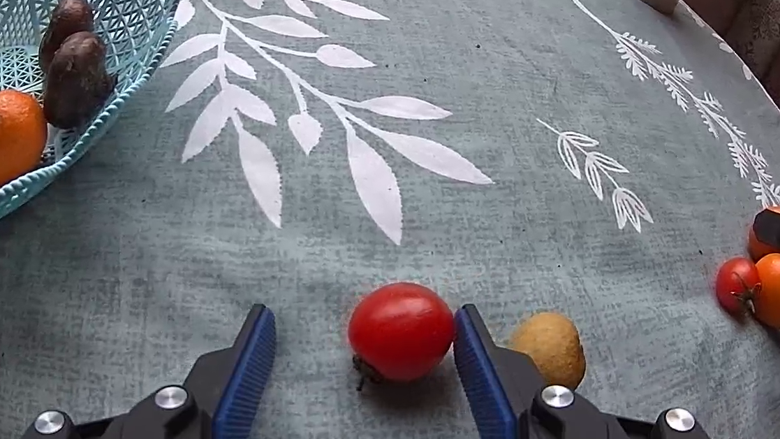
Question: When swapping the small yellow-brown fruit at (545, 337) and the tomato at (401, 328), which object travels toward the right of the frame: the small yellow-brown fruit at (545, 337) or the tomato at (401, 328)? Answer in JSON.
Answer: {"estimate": "the tomato"}

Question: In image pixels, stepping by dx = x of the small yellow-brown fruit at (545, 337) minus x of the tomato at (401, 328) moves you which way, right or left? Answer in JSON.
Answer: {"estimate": "right"}

